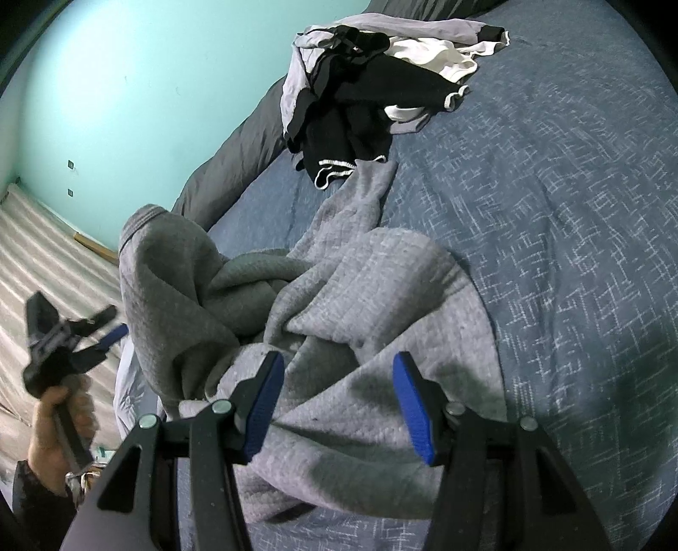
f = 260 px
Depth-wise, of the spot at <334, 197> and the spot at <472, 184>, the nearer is the spot at <472, 184>.
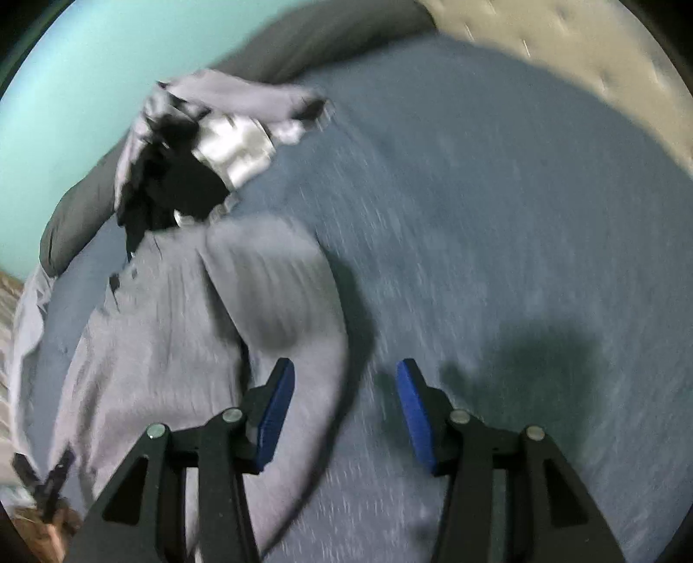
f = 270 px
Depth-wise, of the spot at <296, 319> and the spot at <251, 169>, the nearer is the spot at <296, 319>.
